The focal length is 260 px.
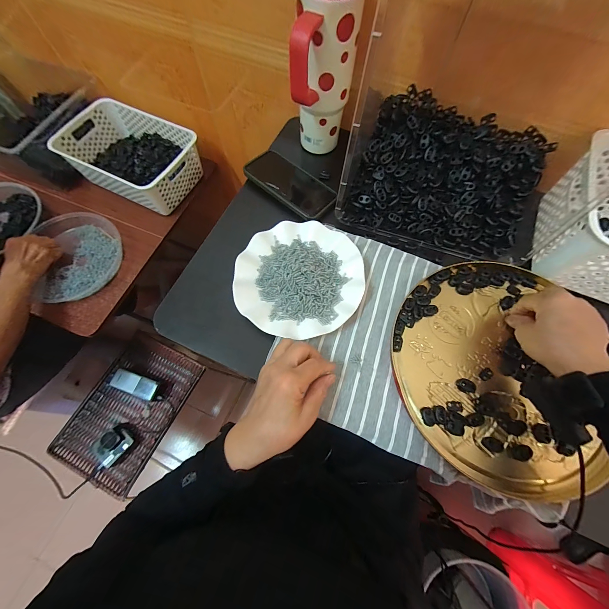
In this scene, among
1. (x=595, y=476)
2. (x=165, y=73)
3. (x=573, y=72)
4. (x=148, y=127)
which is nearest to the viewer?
(x=595, y=476)

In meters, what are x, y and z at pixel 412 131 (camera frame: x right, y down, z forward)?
(0.160, -0.258, 0.386)

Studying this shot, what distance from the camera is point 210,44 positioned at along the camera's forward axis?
0.488 m

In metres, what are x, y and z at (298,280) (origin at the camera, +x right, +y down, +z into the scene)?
(-0.009, -0.034, 0.371)

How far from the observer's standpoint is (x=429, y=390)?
340 mm

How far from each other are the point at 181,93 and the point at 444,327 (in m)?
0.786

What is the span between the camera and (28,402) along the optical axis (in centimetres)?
75.3

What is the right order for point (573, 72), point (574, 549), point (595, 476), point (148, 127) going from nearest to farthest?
point (595, 476), point (573, 72), point (148, 127), point (574, 549)

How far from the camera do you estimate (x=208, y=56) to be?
0.511m

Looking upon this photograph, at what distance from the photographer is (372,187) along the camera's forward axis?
405mm

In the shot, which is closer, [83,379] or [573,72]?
[573,72]

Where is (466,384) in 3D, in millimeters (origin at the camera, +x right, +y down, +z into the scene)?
(211, 105, 339)

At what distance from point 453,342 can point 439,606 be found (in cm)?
58.2

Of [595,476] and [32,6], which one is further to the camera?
[32,6]

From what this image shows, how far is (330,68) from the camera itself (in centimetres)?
36.2

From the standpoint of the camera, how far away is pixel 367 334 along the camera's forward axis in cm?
36.7

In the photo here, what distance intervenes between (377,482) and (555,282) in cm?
41.4

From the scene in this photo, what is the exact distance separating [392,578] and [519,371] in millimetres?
332

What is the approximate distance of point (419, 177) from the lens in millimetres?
394

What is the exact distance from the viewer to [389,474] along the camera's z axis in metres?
0.431

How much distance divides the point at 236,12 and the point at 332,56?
0.243m

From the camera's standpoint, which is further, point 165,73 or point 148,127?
point 148,127

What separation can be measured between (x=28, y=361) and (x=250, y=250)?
0.741 meters
